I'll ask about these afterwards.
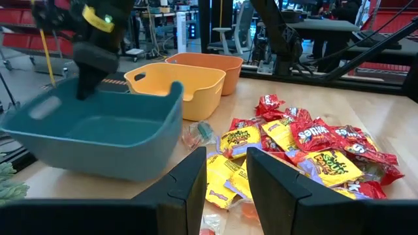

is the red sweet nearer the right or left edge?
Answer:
right
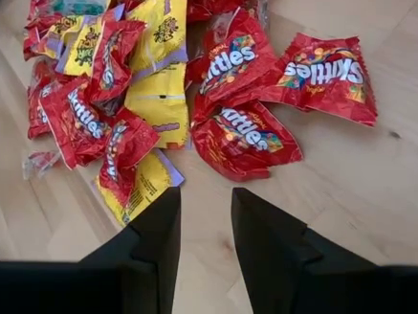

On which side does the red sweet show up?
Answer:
right
